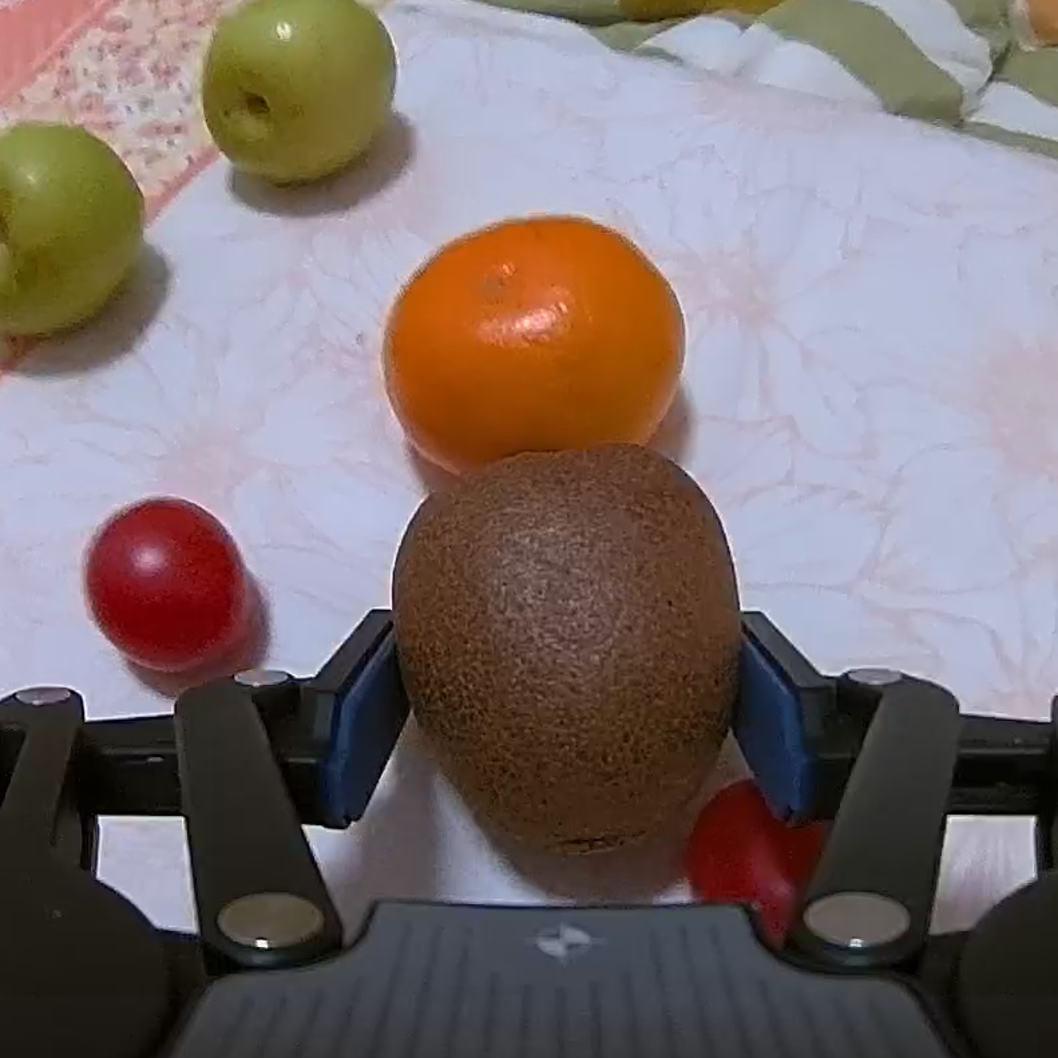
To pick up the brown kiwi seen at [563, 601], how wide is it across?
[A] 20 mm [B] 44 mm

B

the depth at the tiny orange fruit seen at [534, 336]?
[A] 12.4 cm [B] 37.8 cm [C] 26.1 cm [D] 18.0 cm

D

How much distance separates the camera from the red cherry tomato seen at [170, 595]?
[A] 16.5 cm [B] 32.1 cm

A

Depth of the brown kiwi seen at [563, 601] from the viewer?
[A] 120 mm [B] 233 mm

A

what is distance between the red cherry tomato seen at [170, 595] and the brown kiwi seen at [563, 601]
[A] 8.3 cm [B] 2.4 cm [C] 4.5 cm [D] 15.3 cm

A

